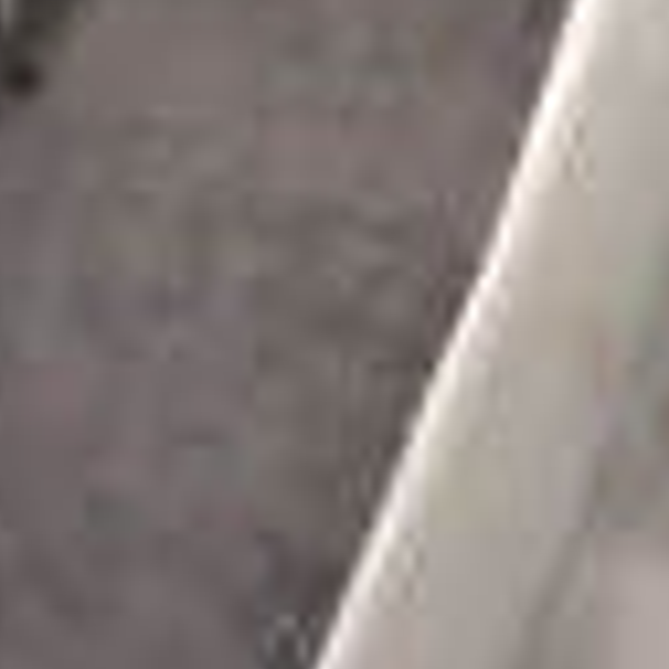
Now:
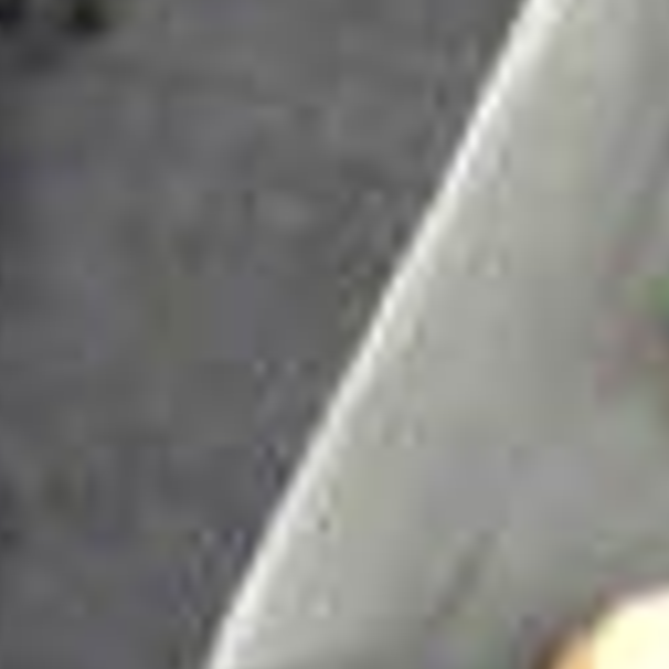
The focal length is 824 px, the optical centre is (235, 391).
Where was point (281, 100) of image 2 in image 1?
[232, 144]
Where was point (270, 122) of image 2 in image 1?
[223, 167]
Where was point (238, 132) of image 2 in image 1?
[191, 180]
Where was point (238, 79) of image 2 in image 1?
[186, 125]
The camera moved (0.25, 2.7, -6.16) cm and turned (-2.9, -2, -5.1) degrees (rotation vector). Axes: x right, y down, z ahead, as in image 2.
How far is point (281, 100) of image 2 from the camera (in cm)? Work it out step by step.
Same point in image 1: (232, 144)
Lens distortion: too large to triangulate
Depth ≈ 150.7 cm
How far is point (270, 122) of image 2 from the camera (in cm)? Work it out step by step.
Same point in image 1: (223, 167)
Lens distortion: too large to triangulate
Depth ≈ 150.7 cm
